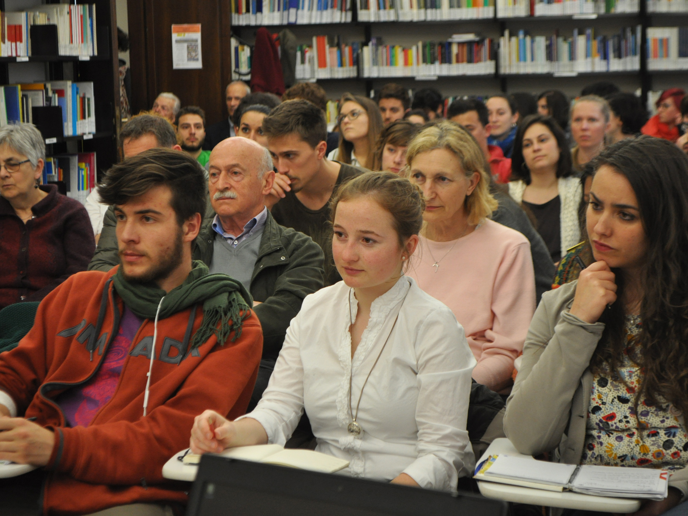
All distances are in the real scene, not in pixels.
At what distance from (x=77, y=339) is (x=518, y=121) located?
17.9 ft

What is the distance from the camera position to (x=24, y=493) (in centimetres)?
170

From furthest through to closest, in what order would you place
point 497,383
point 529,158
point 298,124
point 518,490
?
point 529,158
point 298,124
point 497,383
point 518,490

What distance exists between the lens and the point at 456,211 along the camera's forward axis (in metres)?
2.50

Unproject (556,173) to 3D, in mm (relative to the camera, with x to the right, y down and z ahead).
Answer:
(1184, -471, 3965)

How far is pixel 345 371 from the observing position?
168 cm

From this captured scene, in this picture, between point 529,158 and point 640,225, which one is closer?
point 640,225

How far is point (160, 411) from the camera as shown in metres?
1.59

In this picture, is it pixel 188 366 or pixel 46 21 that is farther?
pixel 46 21

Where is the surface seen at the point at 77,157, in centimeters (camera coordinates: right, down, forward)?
(-204, -77, 538)

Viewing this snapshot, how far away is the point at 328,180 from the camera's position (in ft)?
10.9

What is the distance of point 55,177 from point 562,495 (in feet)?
15.3

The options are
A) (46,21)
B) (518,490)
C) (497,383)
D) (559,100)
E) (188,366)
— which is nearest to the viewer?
(518,490)

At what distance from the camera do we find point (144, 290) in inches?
69.4

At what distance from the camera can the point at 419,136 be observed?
8.54 ft

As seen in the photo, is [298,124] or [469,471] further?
[298,124]

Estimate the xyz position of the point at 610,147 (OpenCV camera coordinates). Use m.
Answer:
(0.63, -0.26, 1.68)

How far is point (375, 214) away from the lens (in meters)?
1.70

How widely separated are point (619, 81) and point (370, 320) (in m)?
6.72

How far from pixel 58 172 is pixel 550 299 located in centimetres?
440

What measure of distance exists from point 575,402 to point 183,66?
19.7 ft

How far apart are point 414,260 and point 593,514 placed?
45.1 inches

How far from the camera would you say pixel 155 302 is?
68.8 inches
